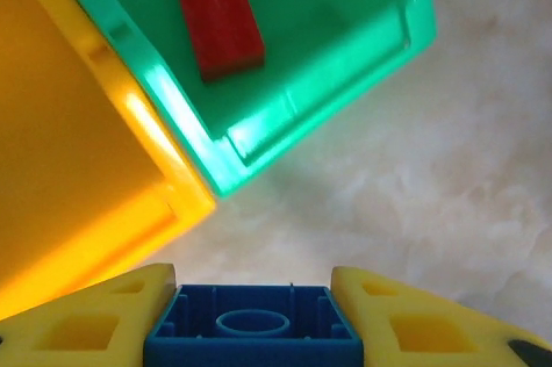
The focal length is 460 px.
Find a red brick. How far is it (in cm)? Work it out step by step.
Position in the image: (217, 12)
Edges: (185, 20), (248, 1)
Apparent size = √((248 − 185)² + (20 − 1)²) = 66 px
Physical size ≈ 3.1 cm
Distance = focal length × physical size ÷ apparent size = 460 × 3.1 ÷ 66 = 21.6 cm
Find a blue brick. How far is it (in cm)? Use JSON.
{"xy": [252, 347], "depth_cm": 6.7}
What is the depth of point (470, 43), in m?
0.236
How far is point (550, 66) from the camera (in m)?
0.231
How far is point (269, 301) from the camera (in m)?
0.093
